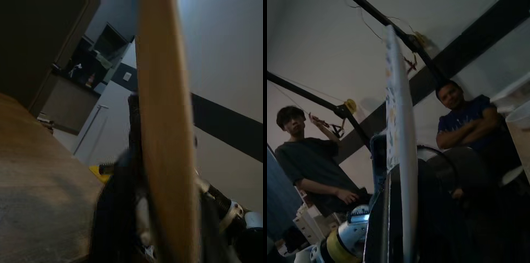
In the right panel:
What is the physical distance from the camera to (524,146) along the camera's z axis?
55.2cm

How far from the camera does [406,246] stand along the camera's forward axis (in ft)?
0.203

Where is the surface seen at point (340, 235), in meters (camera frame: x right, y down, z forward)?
(-0.087, 0.158, 0.334)

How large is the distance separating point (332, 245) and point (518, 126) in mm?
545

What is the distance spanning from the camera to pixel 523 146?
55.8 cm

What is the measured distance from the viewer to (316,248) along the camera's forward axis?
1.191 ft

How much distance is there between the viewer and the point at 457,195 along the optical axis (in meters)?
0.936

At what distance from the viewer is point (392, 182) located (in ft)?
0.245

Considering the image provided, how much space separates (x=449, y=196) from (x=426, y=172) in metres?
0.011

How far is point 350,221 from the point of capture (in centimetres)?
32.5

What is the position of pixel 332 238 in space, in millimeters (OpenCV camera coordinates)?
(-104, 170, 348)

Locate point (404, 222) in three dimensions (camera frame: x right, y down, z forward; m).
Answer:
(0.002, 0.026, 0.064)

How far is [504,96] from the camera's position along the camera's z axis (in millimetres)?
743

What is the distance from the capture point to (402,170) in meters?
0.072
